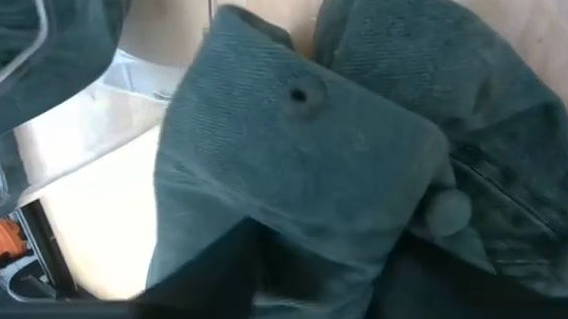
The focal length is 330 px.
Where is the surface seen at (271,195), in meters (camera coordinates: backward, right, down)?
(-0.081, -0.003, 0.009)

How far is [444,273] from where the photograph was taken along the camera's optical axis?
0.215ft

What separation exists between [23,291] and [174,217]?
45.4cm

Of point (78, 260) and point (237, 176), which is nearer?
point (237, 176)

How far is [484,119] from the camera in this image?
0.306 feet

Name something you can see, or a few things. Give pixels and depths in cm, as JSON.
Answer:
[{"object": "hat", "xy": [304, 156], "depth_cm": 8.0}]

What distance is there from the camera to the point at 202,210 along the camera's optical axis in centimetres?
9.1

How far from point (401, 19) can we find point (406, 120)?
0.096 ft

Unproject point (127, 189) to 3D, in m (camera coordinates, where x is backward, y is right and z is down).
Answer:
(-0.242, -0.116, 0.022)

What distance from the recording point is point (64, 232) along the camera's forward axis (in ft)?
1.18

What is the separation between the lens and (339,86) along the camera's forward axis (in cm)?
7.8

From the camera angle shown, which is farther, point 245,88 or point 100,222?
point 100,222

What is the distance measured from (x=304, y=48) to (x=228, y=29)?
50mm

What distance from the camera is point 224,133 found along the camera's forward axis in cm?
8.2

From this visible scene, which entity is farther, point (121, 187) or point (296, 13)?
point (121, 187)

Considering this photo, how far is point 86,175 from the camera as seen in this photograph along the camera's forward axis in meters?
0.27

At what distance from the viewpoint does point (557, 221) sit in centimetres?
9.5

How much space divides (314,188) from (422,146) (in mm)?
27
